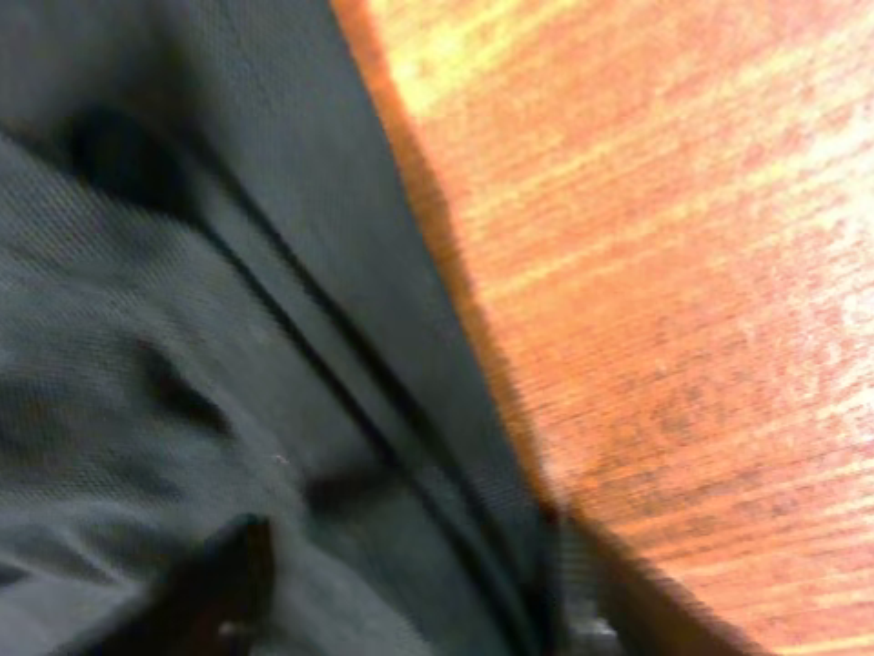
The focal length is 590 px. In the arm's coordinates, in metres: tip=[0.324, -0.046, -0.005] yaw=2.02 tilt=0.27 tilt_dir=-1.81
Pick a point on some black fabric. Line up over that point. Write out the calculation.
Black fabric: pixel (157, 358)
Spot straight below the gripper: (419, 532)
Gap right in the image ≈ -0.047 m
Gap up in the image ≈ 0.027 m
Image right, in the arm's axes = (cos(yaw), sin(yaw)) = (cos(2.02), sin(2.02)) = (-0.434, 0.901)
Image up, in the arm's axes = (-sin(yaw), cos(yaw)) = (-0.901, -0.434)
Move = gap right × image right + gap up × image up = -0.047 × (-0.434, 0.901) + 0.027 × (-0.901, -0.434) = (-0.004, -0.054) m
New position = tip + move = (0.324, -0.046) + (-0.004, -0.054) = (0.320, -0.100) m
Distance to move = √((-0.004)² + (-0.054)²) = 0.054 m
Lined up already (within 0.02 m)? 0.054 ≥ 0.02, so no
